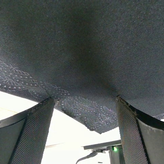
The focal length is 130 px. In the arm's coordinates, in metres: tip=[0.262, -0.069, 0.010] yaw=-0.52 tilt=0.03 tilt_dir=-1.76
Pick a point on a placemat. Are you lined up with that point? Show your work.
Placemat: at (89, 51)
Where the gripper would land: (84, 98)
Gap right in the image: about 0.006 m
Gap up in the image: about 0.069 m
Image right, in the arm's axes = (cos(yaw), sin(yaw)) = (cos(-0.52), sin(-0.52)) = (0.868, -0.497)
Image up, in the arm's axes = (-sin(yaw), cos(yaw)) = (0.497, 0.868)
Move = gap right * image right + gap up * image up = 0.006 * (0.868, -0.497) + 0.069 * (0.497, 0.868) = (0.040, 0.057) m
Goal = tip + move = (0.262, -0.069) + (0.040, 0.057) = (0.302, -0.012) m
Length of the move = sqrt(0.040^2 + 0.057^2) = 0.070 m
Lined up (within 0.02 m)? 0.070 >= 0.02, so no
